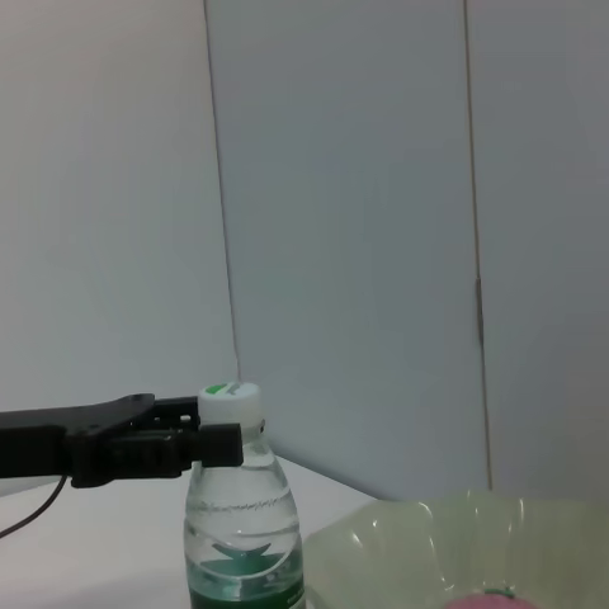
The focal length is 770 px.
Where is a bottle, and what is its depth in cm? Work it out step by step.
Pixel: (239, 520)
Opposite edges: (186, 500), (292, 493)
Size in pixels = √((292 - 186)² + (500 - 493)²) = 106 px
True size ≈ 5.4 cm
Depth = focal length · true size / size in pixels = 770 · 5.4 / 106 = 39.2 cm
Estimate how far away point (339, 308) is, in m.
0.711
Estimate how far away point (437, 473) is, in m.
0.623
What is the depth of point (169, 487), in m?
0.773
